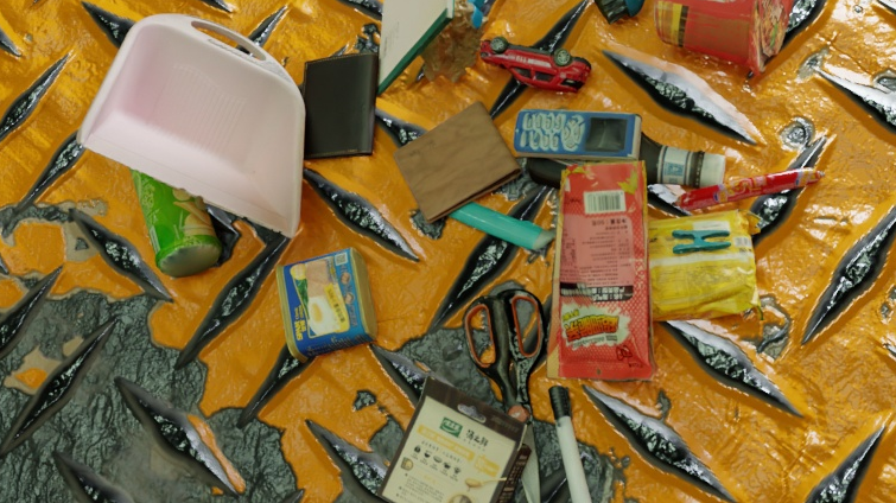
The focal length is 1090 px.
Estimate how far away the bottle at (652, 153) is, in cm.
110.2
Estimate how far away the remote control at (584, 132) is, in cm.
108.4
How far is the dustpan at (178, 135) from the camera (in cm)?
111.7
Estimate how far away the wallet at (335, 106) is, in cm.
121.3
